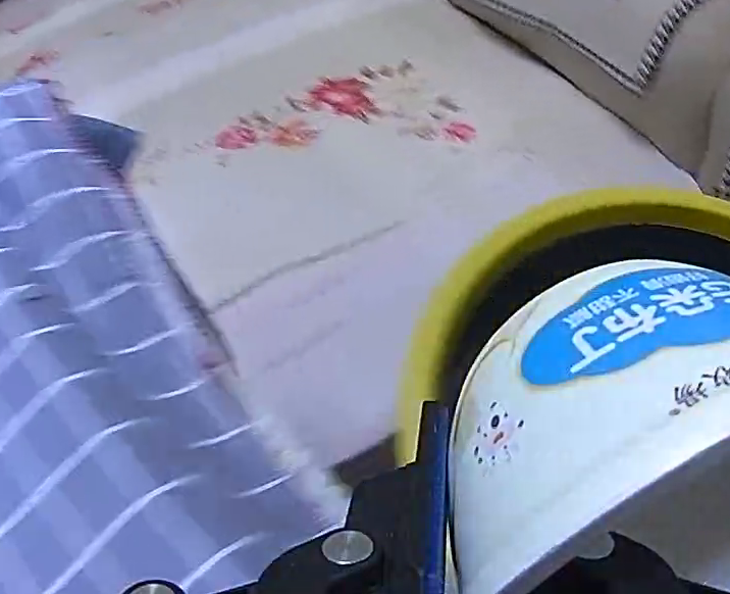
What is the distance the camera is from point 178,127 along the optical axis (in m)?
1.122

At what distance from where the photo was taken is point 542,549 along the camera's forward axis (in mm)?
67

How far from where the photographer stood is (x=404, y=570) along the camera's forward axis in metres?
0.074

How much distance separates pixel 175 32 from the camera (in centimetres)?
136.1

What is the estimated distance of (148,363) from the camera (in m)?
0.244

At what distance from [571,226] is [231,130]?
923 millimetres

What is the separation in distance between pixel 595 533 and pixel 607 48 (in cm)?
100.1

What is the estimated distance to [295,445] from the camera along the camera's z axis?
0.884 ft

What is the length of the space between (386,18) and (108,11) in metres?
0.809

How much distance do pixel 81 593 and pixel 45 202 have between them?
177mm

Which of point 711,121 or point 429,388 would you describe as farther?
point 711,121

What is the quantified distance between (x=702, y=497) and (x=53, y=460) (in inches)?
7.19

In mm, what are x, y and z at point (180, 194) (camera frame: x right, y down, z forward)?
(-309, -166, 1005)

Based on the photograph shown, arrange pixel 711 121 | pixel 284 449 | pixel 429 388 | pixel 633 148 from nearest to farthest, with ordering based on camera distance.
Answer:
pixel 429 388 < pixel 284 449 < pixel 711 121 < pixel 633 148

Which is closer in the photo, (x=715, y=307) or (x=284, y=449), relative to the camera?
(x=715, y=307)

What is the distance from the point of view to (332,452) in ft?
2.335

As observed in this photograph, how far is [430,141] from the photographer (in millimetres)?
1016

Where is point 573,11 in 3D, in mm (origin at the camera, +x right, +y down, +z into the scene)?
(339, -481, 935)

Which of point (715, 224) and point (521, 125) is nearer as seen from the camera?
point (715, 224)

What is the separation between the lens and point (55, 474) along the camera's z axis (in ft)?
0.579

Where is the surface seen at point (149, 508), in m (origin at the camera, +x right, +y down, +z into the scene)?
(-0.064, 0.061, 0.168)

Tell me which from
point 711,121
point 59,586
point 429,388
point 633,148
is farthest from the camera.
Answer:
point 633,148

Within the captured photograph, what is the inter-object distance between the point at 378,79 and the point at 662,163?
544 millimetres
